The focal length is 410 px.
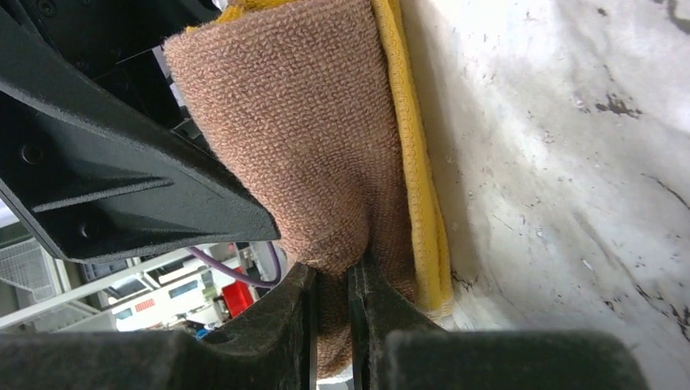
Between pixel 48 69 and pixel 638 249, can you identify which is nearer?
pixel 638 249

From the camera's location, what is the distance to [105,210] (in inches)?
5.70

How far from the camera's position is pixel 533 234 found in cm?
10.0

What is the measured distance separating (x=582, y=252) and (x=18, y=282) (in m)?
2.427

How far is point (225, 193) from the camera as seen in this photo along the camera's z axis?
0.119 meters

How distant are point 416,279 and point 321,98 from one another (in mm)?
64

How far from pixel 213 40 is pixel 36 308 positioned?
228.3cm

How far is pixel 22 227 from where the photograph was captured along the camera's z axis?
6.387 feet

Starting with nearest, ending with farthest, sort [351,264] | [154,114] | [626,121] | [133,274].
[626,121] < [351,264] < [154,114] < [133,274]

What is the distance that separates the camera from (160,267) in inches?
86.55

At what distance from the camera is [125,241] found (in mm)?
142

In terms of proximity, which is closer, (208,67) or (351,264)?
(208,67)

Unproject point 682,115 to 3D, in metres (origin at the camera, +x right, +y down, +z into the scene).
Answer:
(0.053, -0.012, 0.061)

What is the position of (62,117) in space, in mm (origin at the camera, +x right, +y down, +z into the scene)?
(-76, -21, 111)

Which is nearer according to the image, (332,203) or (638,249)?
(638,249)

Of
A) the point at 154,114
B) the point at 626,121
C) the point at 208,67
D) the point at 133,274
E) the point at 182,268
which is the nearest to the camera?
the point at 626,121

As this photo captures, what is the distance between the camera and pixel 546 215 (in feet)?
0.308

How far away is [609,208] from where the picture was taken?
0.256 feet

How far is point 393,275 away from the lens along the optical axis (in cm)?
13.4

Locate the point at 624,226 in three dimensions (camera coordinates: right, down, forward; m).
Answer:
(0.054, 0.006, 0.076)

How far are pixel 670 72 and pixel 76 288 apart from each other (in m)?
2.311

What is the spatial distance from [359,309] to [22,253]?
240.2cm

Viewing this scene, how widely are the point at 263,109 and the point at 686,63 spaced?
0.279 ft
